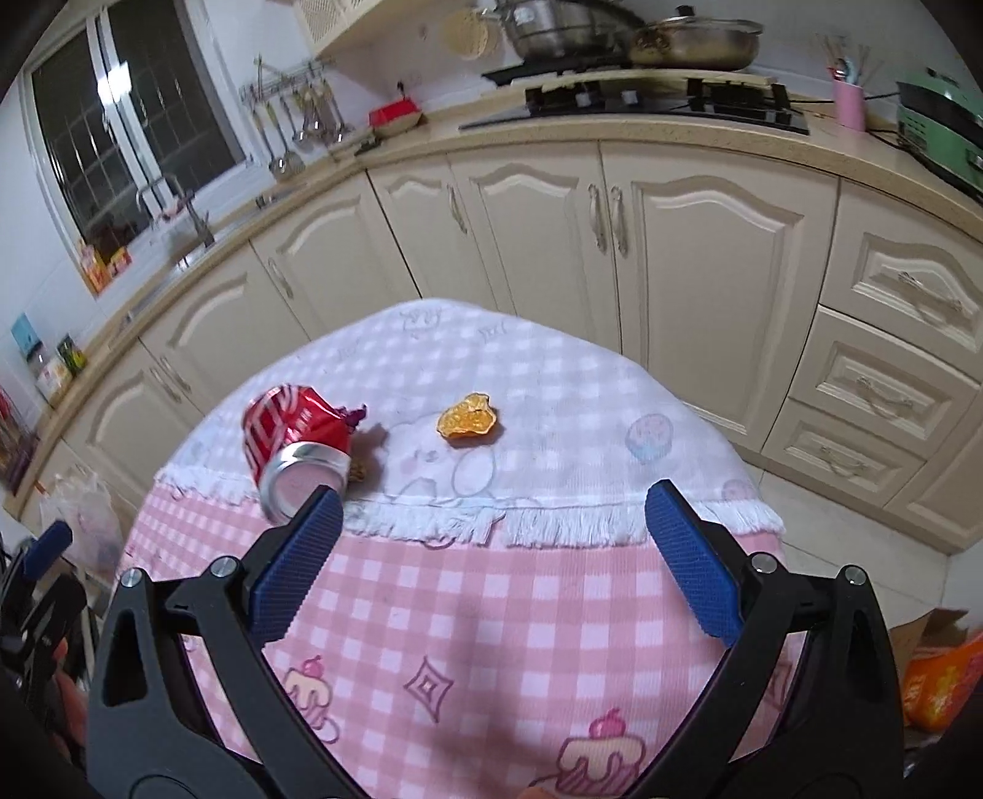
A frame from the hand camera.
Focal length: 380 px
Jaw opening for the orange peel scrap at (467, 418), in millimetres? -> Around 38 mm
